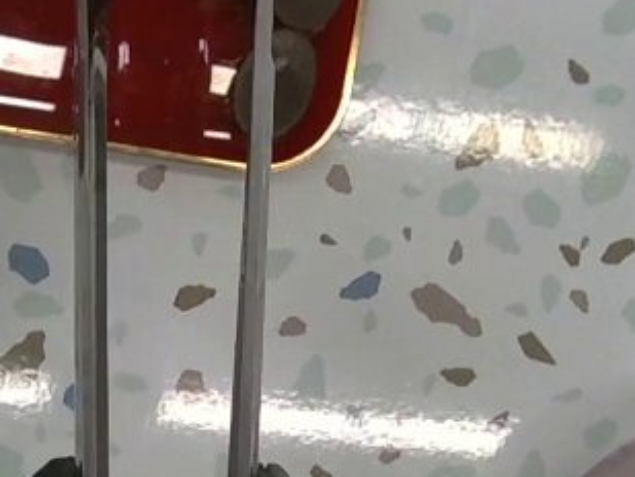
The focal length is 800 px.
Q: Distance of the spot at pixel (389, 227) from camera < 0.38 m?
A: yes
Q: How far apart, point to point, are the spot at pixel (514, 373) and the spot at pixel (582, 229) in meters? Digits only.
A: 0.059
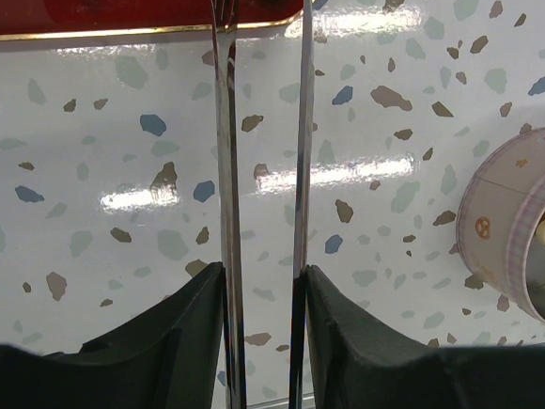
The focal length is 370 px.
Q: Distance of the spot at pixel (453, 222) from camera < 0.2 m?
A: no
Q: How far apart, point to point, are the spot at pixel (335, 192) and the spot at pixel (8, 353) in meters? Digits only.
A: 0.231
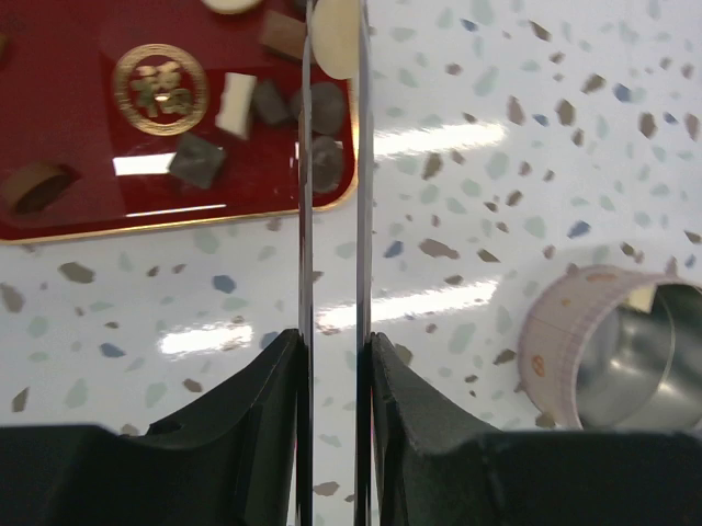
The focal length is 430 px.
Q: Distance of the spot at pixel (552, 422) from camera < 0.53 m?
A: yes
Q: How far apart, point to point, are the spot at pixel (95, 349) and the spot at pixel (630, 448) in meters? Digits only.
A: 0.320
